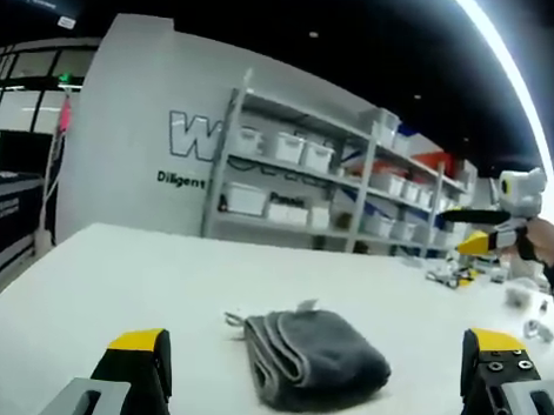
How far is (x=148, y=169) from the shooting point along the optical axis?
92.38 inches

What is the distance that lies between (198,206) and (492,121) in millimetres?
4312

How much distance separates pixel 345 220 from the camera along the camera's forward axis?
3286 mm

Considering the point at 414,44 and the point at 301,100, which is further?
the point at 301,100

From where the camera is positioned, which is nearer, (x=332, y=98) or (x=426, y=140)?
(x=332, y=98)

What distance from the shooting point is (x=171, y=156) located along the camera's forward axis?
2433mm

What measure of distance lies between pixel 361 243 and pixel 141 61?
357.8 centimetres

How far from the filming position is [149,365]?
76 millimetres

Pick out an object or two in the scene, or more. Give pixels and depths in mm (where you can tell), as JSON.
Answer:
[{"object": "dark grey folded towel", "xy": [311, 355], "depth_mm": 262}, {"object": "white table", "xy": [99, 285]}, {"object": "monitor", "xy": [19, 151]}]

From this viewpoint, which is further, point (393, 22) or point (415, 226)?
point (415, 226)

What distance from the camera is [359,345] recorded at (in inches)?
11.53

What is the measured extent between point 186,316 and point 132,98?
2558 mm

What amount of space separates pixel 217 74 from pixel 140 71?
0.880 m

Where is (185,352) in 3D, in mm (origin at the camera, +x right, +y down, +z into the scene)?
(-144, 208, 308)

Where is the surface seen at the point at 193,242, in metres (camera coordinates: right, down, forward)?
(-0.326, 0.131, 0.925)

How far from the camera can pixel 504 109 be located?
2212mm

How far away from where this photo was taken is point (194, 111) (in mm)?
2456

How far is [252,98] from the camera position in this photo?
2159 mm
